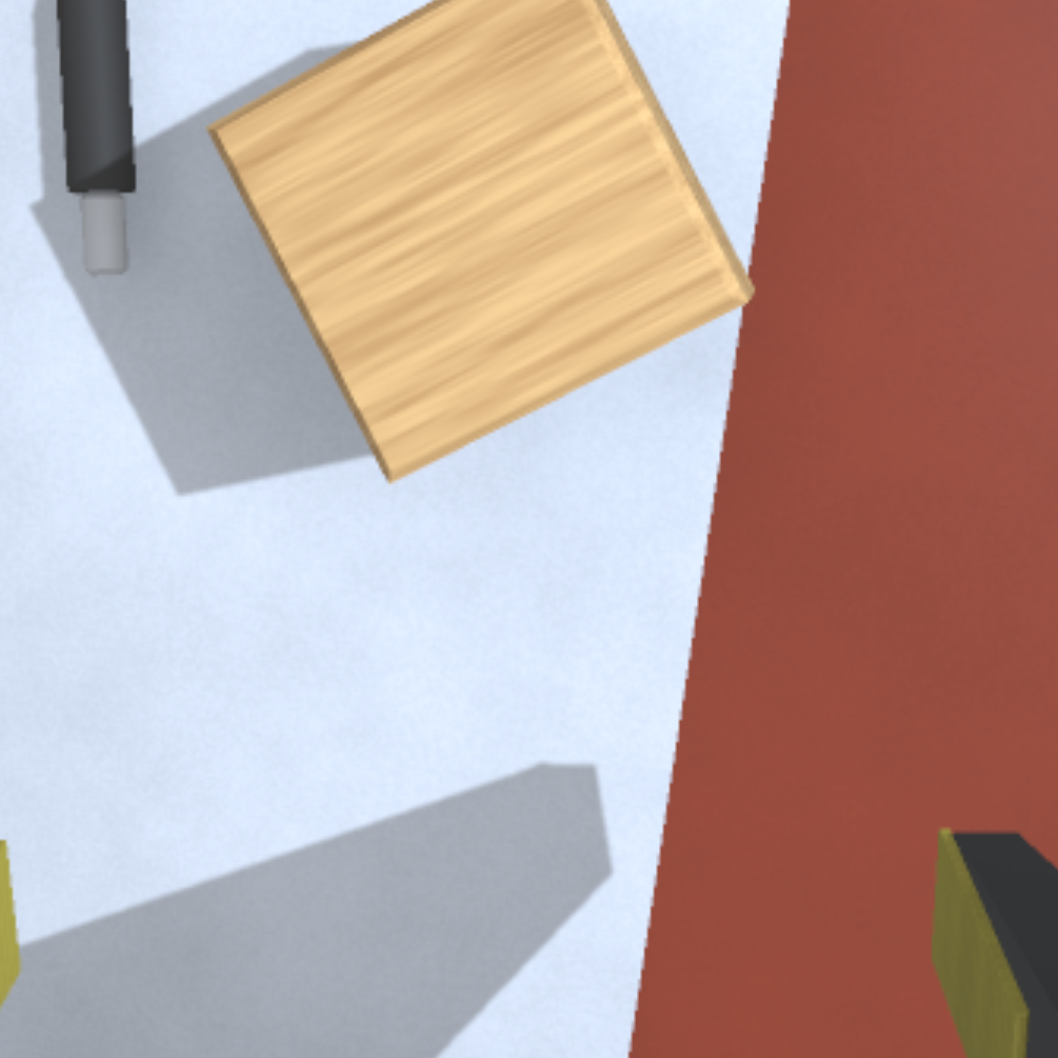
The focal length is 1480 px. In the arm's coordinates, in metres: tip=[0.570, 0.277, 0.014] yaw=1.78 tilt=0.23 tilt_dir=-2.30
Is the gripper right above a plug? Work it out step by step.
Plug: at (96, 99)
Spot straight below the gripper: (561, 717)
Error right in the picture ≈ -0.059 m
Error up in the picture ≈ 0.082 m
Picture right, in the arm's axes = (cos(yaw), sin(yaw)) = (cos(1.78), sin(1.78)) = (-0.208, 0.978)
Picture up, in the arm's axes = (-sin(yaw), cos(yaw)) = (-0.978, -0.208)
Move = error right · picture right + error up · picture up = -0.059 · (-0.208, 0.978) + 0.082 · (-0.978, -0.208) = (-0.068, -0.075) m
New position = tip + move = (0.570, 0.277) + (-0.068, -0.075) = (0.502, 0.202) m
Length of the move = √((-0.068)² + (-0.075)²) = 0.101 m
Lined up (within 0.02 m)? 0.101 ≥ 0.02, so no
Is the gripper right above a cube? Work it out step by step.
Cube: at (481, 210)
Spot straight below the gripper: (561, 717)
Error right in the picture ≈ -0.002 m
Error up in the picture ≈ 0.067 m
Picture right, in the arm's axes = (cos(yaw), sin(yaw)) = (cos(1.78), sin(1.78)) = (-0.208, 0.978)
Picture up, in the arm's axes = (-sin(yaw), cos(yaw)) = (-0.978, -0.208)
Move = error right · picture right + error up · picture up = -0.002 · (-0.208, 0.978) + 0.067 · (-0.978, -0.208) = (-0.065, -0.016) m
New position = tip + move = (0.570, 0.277) + (-0.065, -0.016) = (0.505, 0.261) m
Length of the move = √((-0.065)² + (-0.016)²) = 0.067 m
Lined up (within 0.02 m)? 0.067 ≥ 0.02, so no
